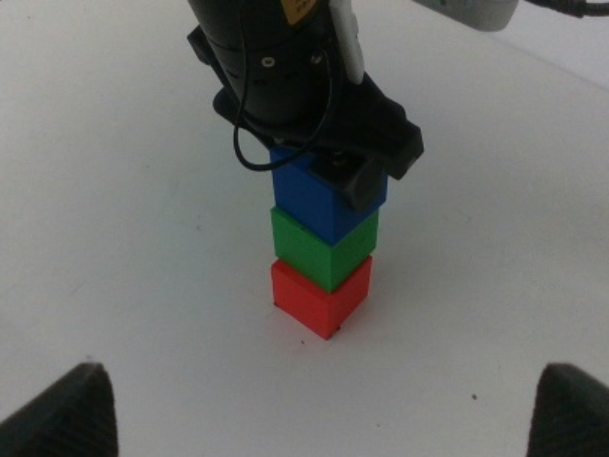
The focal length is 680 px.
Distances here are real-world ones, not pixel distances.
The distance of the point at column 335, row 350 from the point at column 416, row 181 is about 17.4 cm.
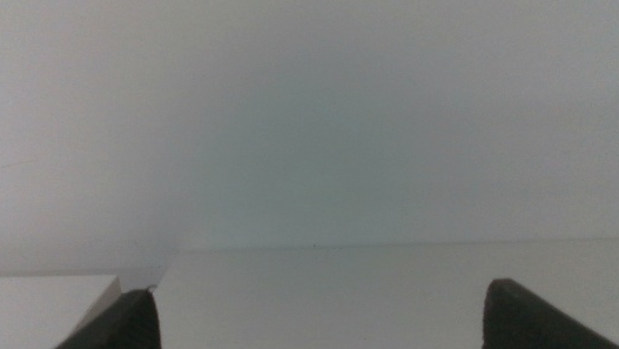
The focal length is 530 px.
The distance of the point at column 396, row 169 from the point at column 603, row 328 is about 26.1 cm.
